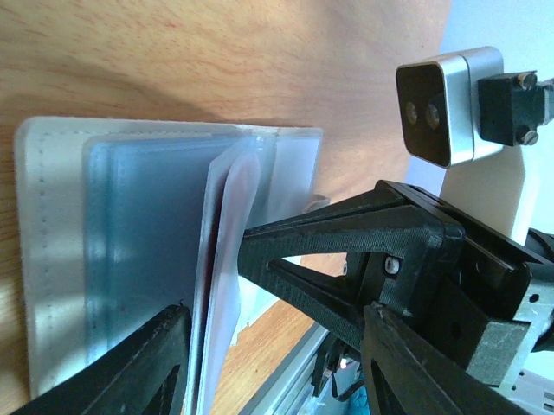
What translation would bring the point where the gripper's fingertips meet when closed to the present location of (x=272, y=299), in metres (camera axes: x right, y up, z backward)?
(-0.002, -0.023, -0.109)

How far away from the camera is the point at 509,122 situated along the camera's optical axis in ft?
0.374

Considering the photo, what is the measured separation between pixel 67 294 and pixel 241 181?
0.066 m

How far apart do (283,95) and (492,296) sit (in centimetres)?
11.4

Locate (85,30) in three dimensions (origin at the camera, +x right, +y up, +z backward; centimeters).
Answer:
(-4.1, 3.8, -7.3)

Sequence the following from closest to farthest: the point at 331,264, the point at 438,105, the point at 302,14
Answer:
the point at 438,105, the point at 302,14, the point at 331,264

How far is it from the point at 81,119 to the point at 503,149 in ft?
0.456

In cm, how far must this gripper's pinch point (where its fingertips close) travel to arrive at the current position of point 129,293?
4.4

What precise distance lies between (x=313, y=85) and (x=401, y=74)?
0.153 feet

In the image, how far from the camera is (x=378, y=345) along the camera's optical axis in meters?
0.086

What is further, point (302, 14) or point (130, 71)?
point (302, 14)

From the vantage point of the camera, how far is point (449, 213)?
5.83 inches

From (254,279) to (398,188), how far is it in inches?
3.26

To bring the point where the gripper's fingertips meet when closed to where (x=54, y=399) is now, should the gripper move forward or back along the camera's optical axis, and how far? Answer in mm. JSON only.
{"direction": "back", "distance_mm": 43}

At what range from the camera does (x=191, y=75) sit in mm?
103

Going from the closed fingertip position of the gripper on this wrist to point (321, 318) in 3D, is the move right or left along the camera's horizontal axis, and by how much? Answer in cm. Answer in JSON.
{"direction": "right", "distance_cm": 1.9}

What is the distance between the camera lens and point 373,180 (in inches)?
14.86

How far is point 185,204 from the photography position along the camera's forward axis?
0.112 metres

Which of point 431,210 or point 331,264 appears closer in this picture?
point 431,210

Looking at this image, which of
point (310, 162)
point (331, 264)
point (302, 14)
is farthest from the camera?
point (331, 264)

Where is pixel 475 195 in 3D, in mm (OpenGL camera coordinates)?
(85, 4, -143)

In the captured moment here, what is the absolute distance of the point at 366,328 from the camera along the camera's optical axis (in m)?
0.098

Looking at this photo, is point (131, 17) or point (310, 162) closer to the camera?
point (131, 17)

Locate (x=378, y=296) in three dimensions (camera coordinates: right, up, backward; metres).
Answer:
(0.042, -0.037, -0.135)

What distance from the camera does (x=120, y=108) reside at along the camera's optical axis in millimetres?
86

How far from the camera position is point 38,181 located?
70mm

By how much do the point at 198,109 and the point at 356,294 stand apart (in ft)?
0.345
